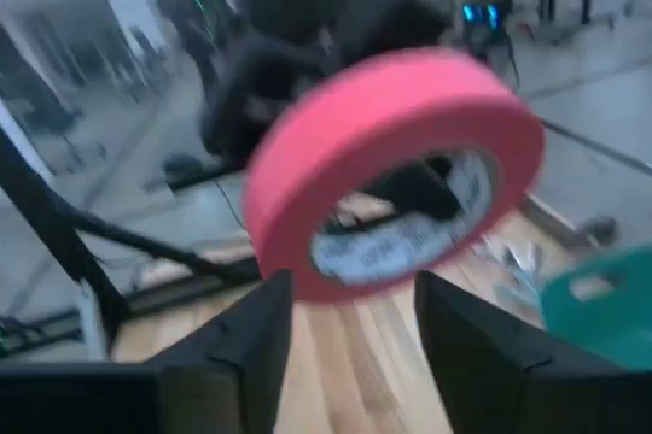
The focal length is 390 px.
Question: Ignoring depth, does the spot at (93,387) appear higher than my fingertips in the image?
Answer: No.

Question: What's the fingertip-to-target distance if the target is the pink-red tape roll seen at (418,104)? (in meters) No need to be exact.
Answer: 0.05 m.

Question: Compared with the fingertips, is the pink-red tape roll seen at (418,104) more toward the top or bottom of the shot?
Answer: Top.

